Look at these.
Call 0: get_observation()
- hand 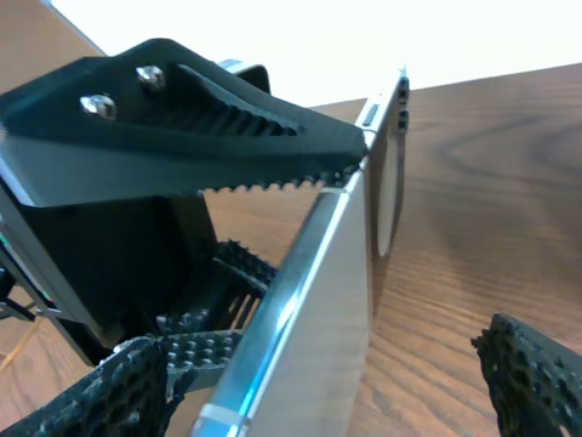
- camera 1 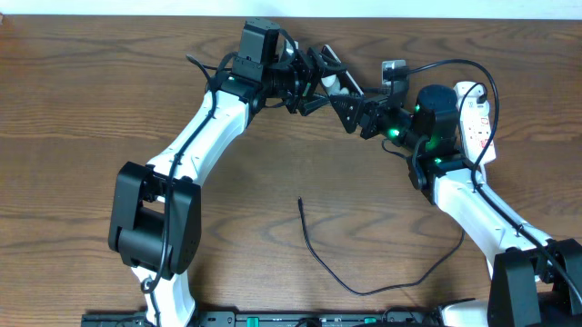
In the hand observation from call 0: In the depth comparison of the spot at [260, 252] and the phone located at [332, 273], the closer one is the phone located at [332, 273].
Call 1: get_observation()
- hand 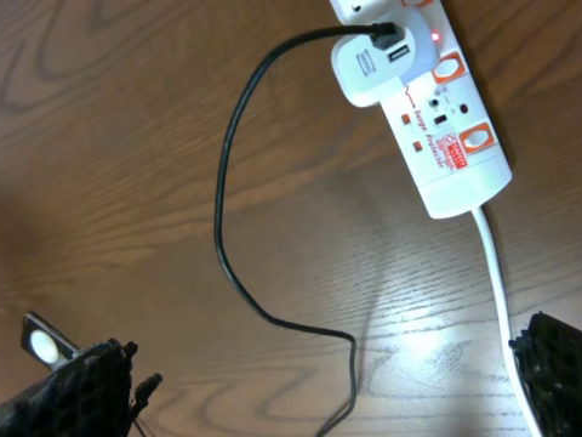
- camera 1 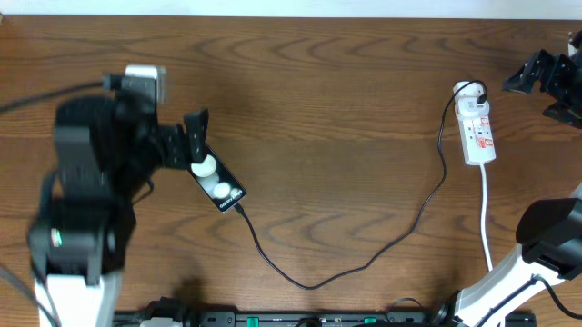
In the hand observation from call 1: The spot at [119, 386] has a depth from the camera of 96 mm.
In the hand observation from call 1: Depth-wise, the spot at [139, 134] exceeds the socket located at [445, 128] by 154 mm.
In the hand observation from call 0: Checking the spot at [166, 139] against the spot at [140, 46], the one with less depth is the spot at [166, 139].
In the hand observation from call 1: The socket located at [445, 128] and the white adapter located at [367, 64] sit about 74 mm from each other.
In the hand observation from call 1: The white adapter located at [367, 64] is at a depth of 259 mm.
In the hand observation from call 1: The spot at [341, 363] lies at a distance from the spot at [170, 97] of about 322 mm.
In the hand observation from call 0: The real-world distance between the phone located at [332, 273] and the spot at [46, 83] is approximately 76 mm.
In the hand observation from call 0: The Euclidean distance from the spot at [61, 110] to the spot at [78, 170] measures 13 mm.
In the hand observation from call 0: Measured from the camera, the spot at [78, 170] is 83 mm away.
